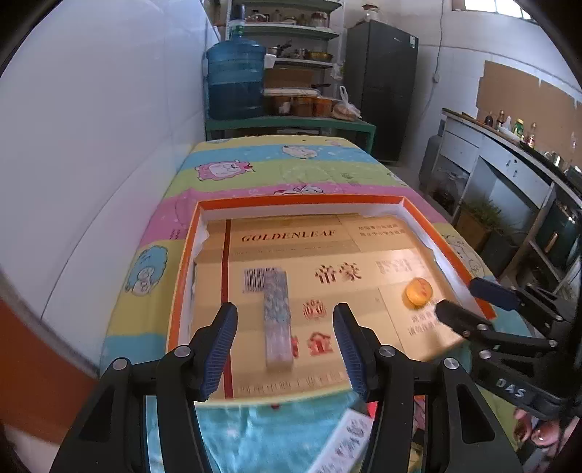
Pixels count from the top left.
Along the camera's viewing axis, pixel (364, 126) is 938 millimetres out.
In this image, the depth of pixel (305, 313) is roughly 191 millimetres.
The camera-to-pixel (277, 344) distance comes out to 151 millimetres.
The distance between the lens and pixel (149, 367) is 66 millimetres.
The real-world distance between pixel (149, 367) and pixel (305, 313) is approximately 143 millimetres.
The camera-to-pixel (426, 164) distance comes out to 1483 millimetres.
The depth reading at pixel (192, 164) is 459 millimetres.
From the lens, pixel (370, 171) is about 471 millimetres away.
